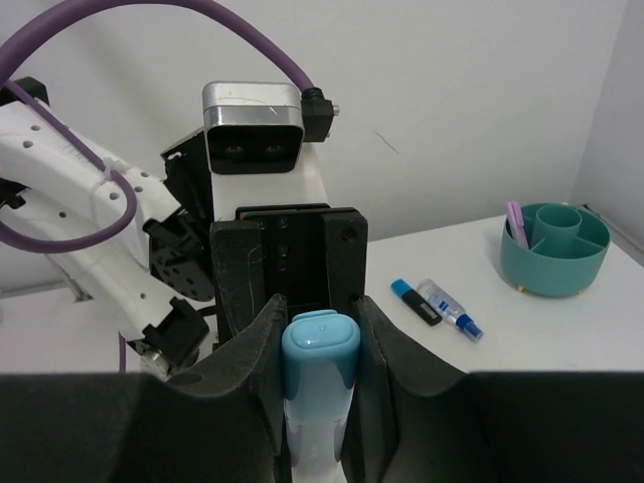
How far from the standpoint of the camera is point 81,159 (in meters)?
0.328

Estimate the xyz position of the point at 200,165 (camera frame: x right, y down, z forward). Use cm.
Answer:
(-7.7, -4.8, 24.0)

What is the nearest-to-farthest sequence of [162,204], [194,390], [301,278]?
[194,390] < [301,278] < [162,204]

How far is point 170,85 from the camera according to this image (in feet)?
2.188

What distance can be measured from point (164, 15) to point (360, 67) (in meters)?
0.326

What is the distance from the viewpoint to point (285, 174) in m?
0.201

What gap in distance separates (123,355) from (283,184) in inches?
21.96

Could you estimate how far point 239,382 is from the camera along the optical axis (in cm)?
7.1

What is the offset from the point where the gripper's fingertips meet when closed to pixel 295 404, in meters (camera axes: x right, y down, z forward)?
(-0.008, 0.028, -0.021)

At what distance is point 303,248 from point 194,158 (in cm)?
9.5

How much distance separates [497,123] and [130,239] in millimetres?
729

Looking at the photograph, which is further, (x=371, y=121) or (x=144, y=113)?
(x=371, y=121)

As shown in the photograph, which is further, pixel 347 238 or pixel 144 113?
pixel 144 113

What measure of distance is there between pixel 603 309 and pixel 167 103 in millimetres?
782

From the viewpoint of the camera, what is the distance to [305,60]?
675 mm

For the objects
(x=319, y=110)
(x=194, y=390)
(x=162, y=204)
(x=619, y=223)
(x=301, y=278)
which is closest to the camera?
(x=194, y=390)

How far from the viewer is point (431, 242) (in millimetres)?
771

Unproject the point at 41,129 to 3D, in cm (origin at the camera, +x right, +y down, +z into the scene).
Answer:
(-24.3, -9.8, 33.3)

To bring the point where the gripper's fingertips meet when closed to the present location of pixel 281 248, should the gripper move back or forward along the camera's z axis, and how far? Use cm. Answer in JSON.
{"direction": "forward", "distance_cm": 4.9}

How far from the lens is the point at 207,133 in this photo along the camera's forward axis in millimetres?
161

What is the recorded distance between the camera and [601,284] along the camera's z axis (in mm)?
631

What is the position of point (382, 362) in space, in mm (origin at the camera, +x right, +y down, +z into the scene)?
(12, 25, 84)

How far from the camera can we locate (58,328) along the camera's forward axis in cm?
71.3

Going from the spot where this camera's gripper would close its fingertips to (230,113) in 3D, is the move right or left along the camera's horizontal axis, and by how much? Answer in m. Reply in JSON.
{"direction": "left", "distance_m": 0.037}

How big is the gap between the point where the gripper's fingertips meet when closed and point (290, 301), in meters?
0.060

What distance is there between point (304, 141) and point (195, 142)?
0.081 meters

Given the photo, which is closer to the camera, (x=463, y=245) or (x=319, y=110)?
(x=319, y=110)
